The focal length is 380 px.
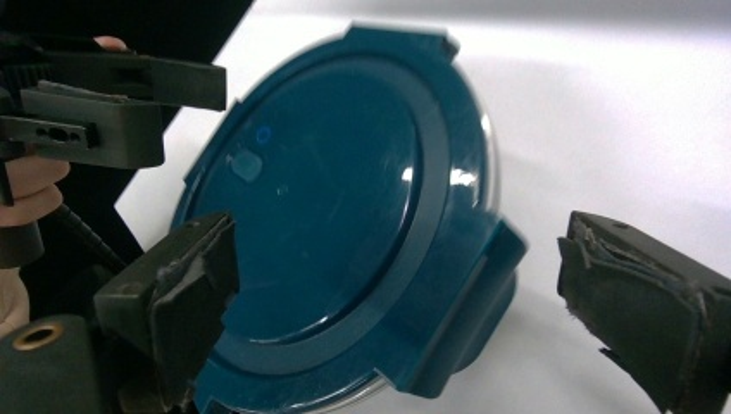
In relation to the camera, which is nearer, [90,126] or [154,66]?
[90,126]

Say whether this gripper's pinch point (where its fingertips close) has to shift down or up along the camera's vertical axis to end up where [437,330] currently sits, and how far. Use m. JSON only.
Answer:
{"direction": "down", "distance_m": 0.024}

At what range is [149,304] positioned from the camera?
6.0 cm

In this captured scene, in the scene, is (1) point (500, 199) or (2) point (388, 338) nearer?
(2) point (388, 338)

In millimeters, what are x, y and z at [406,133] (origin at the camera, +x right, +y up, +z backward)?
(13, 23, -119)

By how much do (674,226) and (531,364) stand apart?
0.070 meters

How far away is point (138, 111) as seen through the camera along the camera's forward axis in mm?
120

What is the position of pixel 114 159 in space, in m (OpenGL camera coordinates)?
(-0.083, 0.016, -0.123)

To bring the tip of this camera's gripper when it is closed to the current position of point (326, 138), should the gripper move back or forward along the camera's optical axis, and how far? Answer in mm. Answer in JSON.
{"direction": "forward", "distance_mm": 26}

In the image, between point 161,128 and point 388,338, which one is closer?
point 388,338

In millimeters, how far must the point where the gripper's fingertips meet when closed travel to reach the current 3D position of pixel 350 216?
15

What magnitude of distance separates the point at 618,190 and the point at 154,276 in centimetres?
15.6

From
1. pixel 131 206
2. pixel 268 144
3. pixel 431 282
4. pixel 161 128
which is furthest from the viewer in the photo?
pixel 131 206

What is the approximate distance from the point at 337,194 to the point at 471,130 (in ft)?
0.154

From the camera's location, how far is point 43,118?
118mm

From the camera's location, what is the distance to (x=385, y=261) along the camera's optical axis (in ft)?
0.349

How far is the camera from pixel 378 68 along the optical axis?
139 millimetres

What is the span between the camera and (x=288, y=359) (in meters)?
0.112

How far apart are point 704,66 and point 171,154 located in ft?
1.269

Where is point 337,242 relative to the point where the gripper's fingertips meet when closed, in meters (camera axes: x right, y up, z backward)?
(-0.018, -0.005, -0.005)

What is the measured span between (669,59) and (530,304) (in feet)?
0.374

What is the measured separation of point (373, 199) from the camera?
11.6 cm

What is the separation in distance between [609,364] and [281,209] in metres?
0.125

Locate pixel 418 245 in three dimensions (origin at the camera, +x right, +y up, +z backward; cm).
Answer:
(1.5, -1.1, -10.4)

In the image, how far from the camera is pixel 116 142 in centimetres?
12.1

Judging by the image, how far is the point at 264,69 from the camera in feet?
1.058

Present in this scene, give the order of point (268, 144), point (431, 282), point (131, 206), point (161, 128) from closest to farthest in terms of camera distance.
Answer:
point (431, 282) < point (161, 128) < point (268, 144) < point (131, 206)
